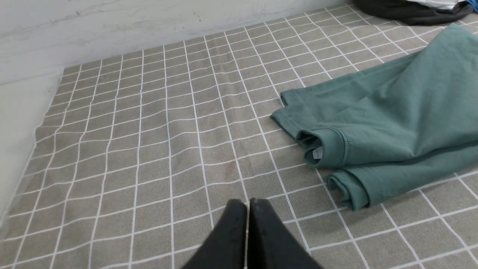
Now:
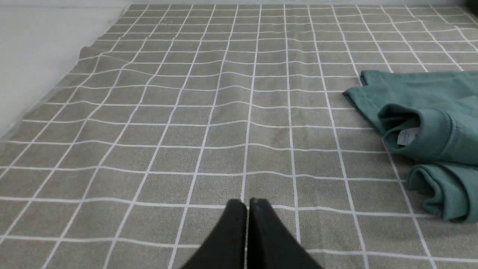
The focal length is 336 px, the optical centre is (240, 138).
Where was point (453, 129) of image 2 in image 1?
[346, 144]
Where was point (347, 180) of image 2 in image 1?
[287, 194]
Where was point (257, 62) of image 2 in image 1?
[196, 103]
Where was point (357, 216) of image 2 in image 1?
[299, 222]
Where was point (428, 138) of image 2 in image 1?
[330, 153]
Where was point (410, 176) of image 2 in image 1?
[328, 181]
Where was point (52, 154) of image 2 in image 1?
[47, 241]
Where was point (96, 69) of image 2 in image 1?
[56, 147]
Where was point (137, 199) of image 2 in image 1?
[132, 259]
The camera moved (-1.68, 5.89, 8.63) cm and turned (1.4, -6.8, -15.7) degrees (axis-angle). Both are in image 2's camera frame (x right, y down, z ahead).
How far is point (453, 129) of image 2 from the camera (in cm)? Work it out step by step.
In image 1: (346, 144)
Lens distortion: small
With the camera's turn undone = (346, 144) rotated by (-1.4, 6.8, 15.7) degrees = (384, 188)
Parallax in x = 384 − 453 = -69 px
Pixels from centre = 384 − 240 = 144 px
Depth = (focal length × move right − pixels from centre × move ahead) / parallax = (336 × (-1.68) − 144 × 8.63) / (-69) = (-564.48 − 1242.72) / (-69) = -1807.2 / (-69) = 26.2 cm
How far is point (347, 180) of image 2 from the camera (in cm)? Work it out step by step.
In image 1: (287, 194)
Lens distortion: small
With the camera's turn undone = (287, 194) rotated by (-1.4, 6.8, 15.7) degrees = (310, 220)
Parallax in y = 220 − 180 = 40 px
Pixels from centre = 220 − 138 = 82 px
Depth = (focal length × move down − pixels from centre × move ahead) / parallax = (336 × 5.89 − 82 × 8.63) / 40 = (1979.04 − 707.66) / 40 = 1271.38 / 40 = 31.8 cm
